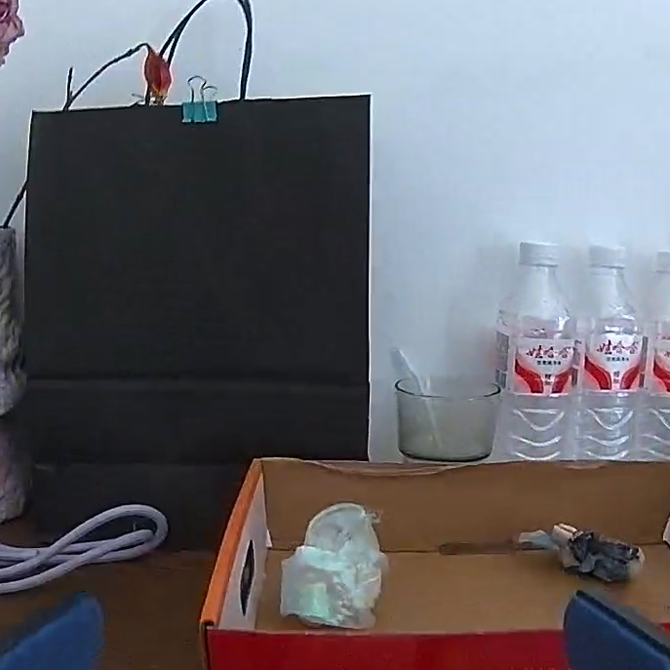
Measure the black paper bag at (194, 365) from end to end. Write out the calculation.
Physical span ≈ 30.4 cm
Endpoints: (194, 122), (194, 544)
Apparent span = 544 - 122 = 422 px
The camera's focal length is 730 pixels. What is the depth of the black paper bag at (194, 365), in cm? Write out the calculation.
Depth = focal length * physical span / apparent span = 730 * 30.4 / 422 = 52.6 cm
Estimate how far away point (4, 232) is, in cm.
50.9
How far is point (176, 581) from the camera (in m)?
0.477
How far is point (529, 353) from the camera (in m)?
0.560
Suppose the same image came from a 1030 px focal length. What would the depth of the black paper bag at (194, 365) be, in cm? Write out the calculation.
Depth = focal length * physical span / apparent span = 1030 * 30.4 / 422 = 74.2 cm
